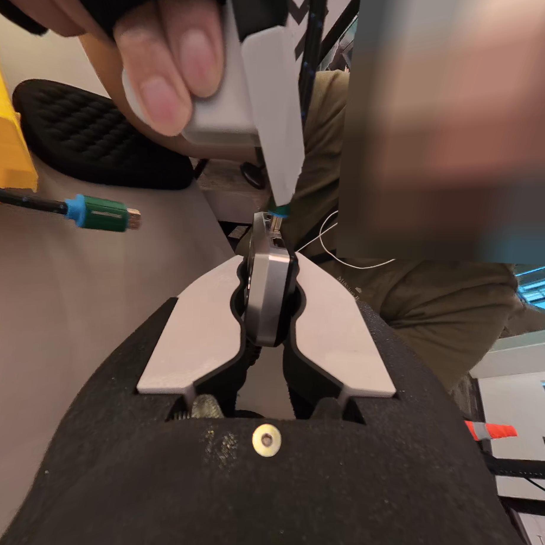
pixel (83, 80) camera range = 31.3 centimetres.
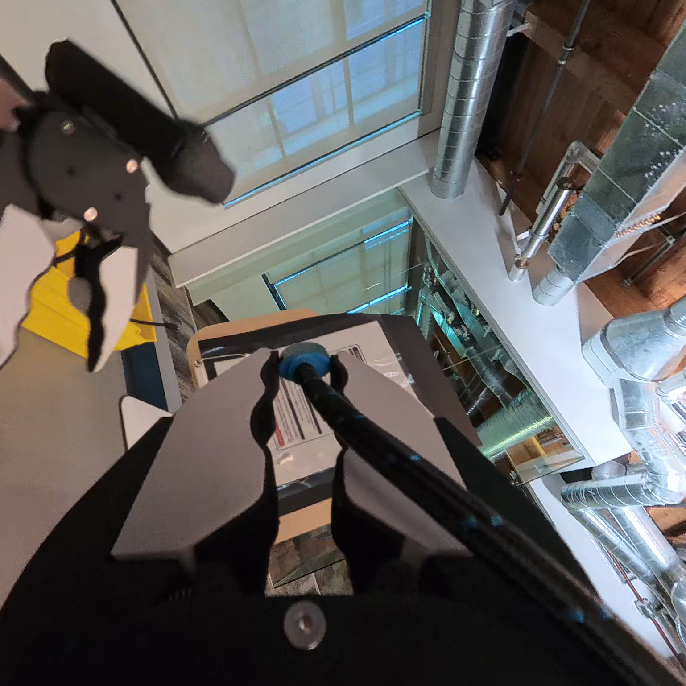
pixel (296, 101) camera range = 308.4 centimetres.
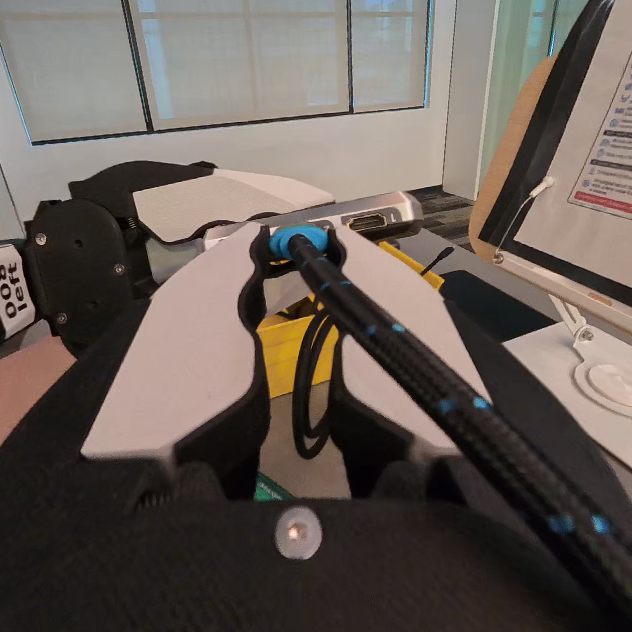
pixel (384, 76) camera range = 300.5 centimetres.
